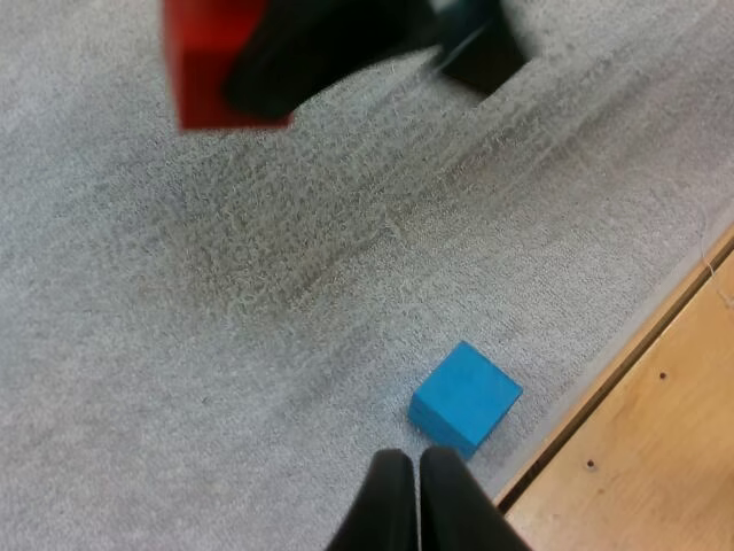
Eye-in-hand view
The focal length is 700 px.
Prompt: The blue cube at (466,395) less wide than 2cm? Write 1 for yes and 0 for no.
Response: 0

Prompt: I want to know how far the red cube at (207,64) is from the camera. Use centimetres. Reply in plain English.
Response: About 21cm from the camera.

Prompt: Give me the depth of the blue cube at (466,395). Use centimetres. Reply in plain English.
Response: The blue cube at (466,395) sits about 34cm away.

